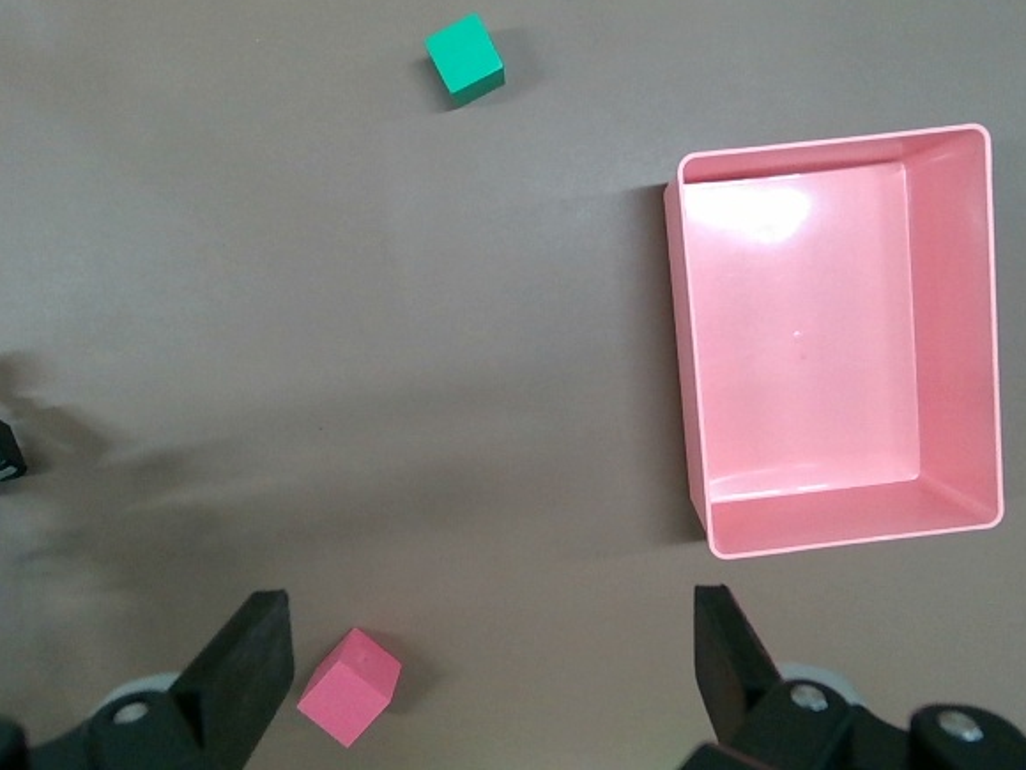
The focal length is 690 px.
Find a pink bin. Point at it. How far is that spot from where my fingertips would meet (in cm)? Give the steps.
Where the fingertips would meet: at (493, 597), depth ≈ 16.4 cm
Pink bin: at (835, 261), depth ≈ 62.2 cm
Forward = object depth - fingertip depth = 62.2 - 16.4 = 45.8 cm
Right of the fingertips ≈ 28.2 cm
Down from the fingertips ≈ -13.9 cm
Distance = √(forward² + right² + down²) = √(45.8² + 28.2² + (-13.9)²) = 55.6 cm
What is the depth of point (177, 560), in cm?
64.4
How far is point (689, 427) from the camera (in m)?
0.604
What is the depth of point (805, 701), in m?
0.102
